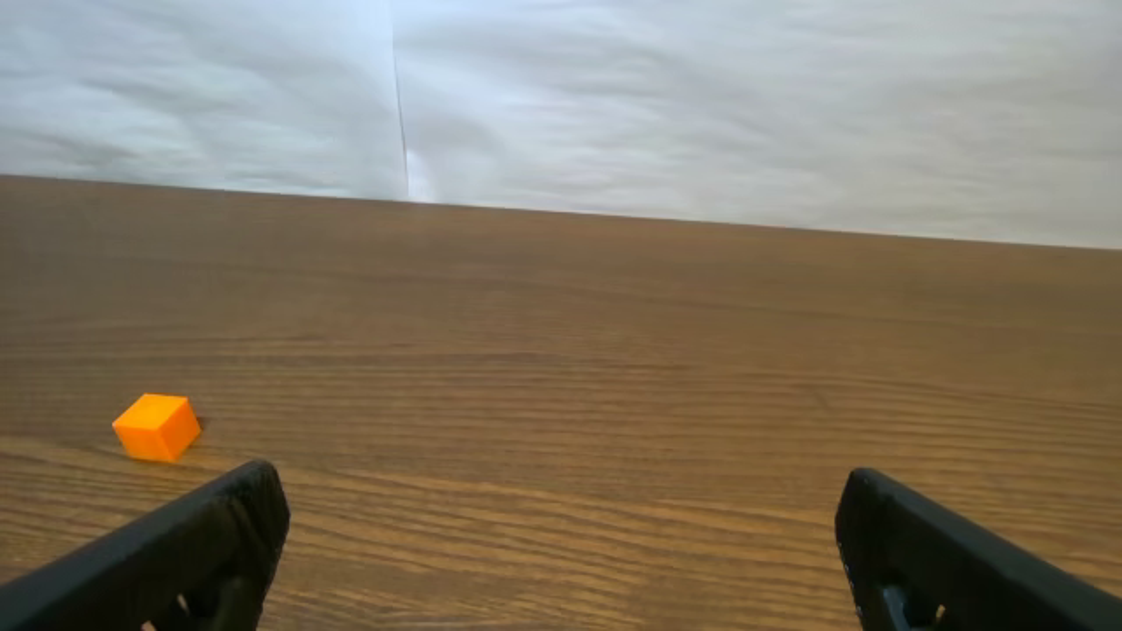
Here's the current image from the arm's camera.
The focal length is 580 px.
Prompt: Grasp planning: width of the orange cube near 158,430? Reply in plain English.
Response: To fit around the orange cube near 158,430, the fingers should spread 4.3 centimetres.

